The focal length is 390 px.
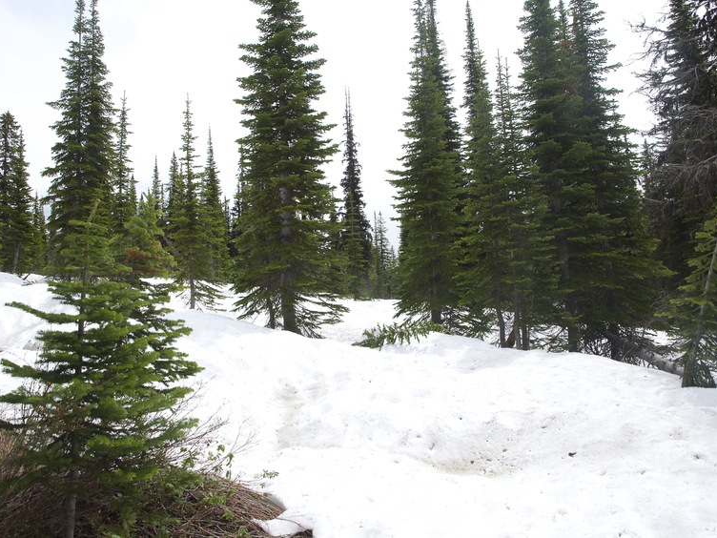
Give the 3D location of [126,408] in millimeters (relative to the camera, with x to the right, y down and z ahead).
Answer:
(-2127, 1276, 3429)

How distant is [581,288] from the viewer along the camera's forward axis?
14157 millimetres

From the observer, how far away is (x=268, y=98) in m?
14.2

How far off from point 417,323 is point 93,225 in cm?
1214

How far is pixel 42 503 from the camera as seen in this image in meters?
3.42

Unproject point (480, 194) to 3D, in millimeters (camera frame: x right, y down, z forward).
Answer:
(4399, -2732, 14263)

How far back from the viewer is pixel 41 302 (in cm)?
1190

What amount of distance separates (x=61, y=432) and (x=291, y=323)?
422 inches

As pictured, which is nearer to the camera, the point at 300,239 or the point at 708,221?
the point at 708,221

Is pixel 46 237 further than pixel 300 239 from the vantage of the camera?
Yes

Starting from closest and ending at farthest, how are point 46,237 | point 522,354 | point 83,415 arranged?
1. point 83,415
2. point 522,354
3. point 46,237

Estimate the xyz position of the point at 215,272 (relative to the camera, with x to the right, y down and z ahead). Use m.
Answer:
(-12.73, 0.28, 33.75)

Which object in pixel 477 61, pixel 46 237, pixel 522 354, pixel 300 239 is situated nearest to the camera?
pixel 522 354

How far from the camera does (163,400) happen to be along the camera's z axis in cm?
373

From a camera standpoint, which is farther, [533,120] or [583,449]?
[533,120]

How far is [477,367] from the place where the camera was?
10832 mm

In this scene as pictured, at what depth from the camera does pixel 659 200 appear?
11166mm

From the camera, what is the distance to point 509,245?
44.4ft

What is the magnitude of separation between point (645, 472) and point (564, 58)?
14.9 meters

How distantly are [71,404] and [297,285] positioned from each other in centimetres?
1032

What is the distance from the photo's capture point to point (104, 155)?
20.3 m

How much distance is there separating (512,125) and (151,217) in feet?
43.0

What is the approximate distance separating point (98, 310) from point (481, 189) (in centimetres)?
1282
